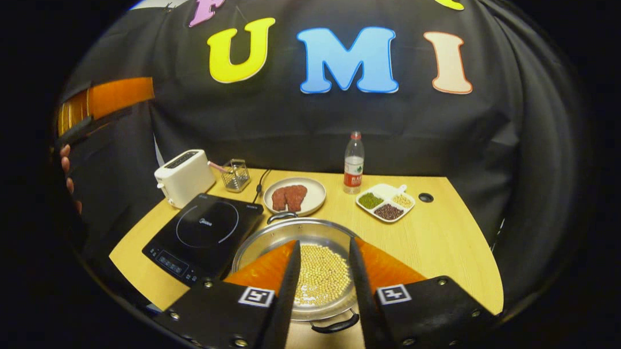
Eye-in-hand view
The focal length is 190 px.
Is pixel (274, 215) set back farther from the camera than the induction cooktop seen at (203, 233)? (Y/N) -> Y
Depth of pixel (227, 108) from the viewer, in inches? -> Estimated at 26.5 in.
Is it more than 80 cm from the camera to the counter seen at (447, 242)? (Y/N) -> N
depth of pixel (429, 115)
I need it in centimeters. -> About 53.8 cm.
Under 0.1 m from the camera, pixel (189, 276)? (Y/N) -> N
